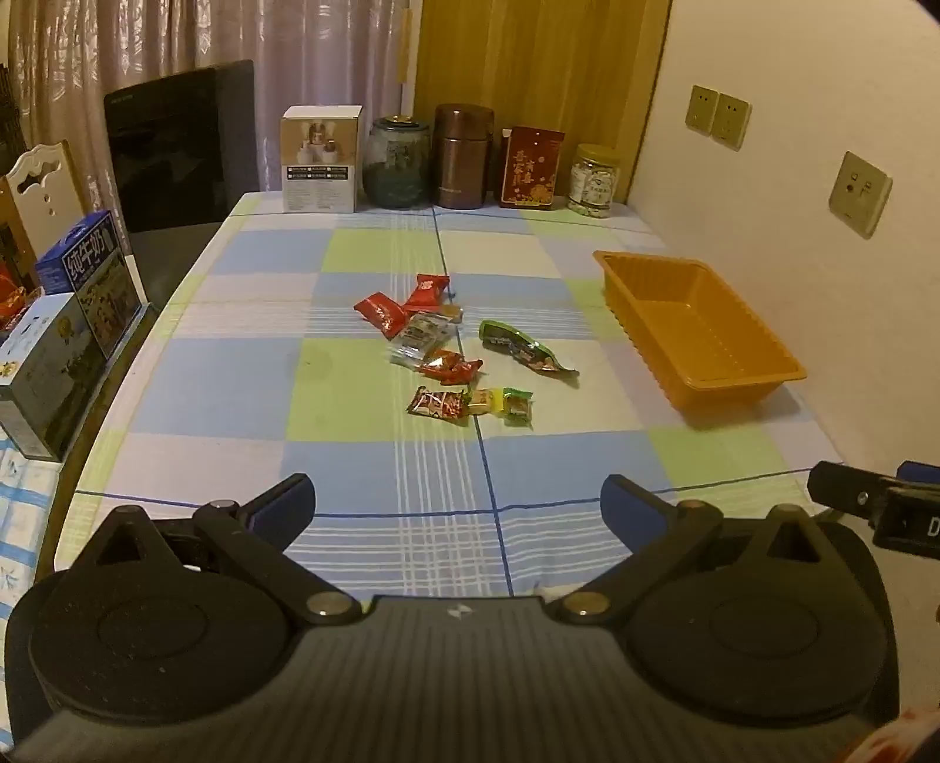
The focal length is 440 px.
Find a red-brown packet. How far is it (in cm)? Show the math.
Location: (376, 308)
Edges: (366, 297), (401, 329)
Size in pixels = √((401 - 366)² + (329 - 297)²) = 47 px
Real size ≈ 5.5 cm
Distance from the camera = focal length · real size / size in pixels = 440 · 5.5 / 47 = 51.5 cm
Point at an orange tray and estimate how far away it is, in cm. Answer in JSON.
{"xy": [700, 340], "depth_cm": 54.5}
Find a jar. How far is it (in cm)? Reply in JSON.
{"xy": [595, 171], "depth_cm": 76.6}
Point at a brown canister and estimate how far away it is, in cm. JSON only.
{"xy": [462, 125], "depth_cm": 68.6}
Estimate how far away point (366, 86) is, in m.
1.33
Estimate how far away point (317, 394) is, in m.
0.41
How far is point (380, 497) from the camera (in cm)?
33.8
